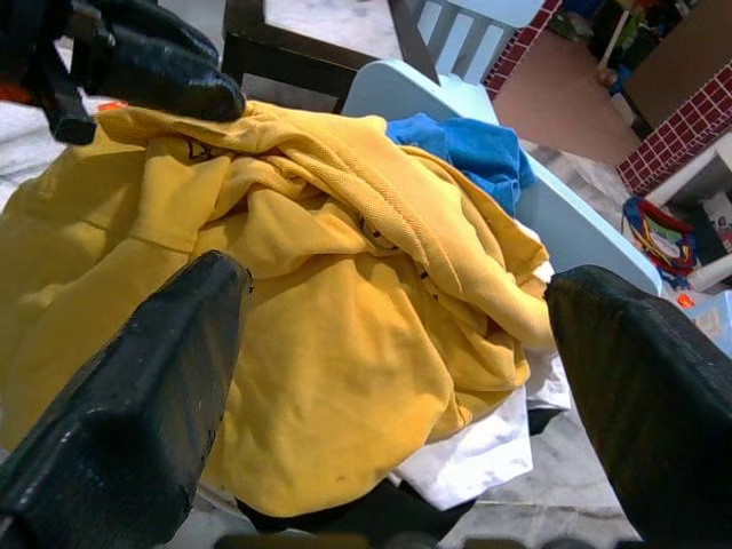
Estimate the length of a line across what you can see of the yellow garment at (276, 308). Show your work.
Actual size: about 19.4 cm
Edges: (276, 108), (276, 515)
Apparent size = 515 - 108 = 407 px
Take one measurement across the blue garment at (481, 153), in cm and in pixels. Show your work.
Actual size: about 11.7 cm
Edges: (419, 114), (530, 184)
Apparent size = sqrt((530 - 419)^2 + (184 - 114)^2) = 131 px
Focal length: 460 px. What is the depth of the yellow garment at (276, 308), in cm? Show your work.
Distance from the camera = focal length * actual size / apparent size = 460 * 19.4 / 407 = 21.9 cm
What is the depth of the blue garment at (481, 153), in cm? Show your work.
Distance from the camera = focal length * actual size / apparent size = 460 * 11.7 / 131 = 41.1 cm
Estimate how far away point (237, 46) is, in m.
0.777
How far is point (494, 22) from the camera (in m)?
1.199
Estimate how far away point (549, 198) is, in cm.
41.8
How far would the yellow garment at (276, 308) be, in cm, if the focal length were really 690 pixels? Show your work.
Distance from the camera = focal length * actual size / apparent size = 690 * 19.4 / 407 = 32.9 cm
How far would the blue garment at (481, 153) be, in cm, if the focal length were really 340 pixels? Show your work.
Distance from the camera = focal length * actual size / apparent size = 340 * 11.7 / 131 = 30.4 cm
